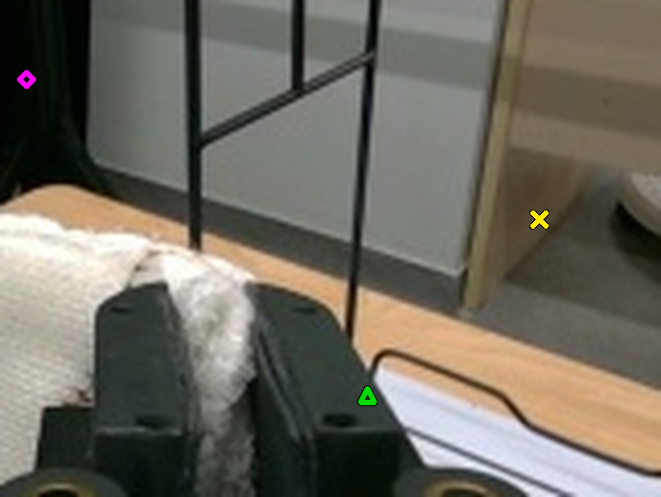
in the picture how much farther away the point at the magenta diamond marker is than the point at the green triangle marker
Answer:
1.45 m
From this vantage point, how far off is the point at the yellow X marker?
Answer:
1.92 m
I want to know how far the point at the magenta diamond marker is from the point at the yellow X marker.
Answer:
1.05 m
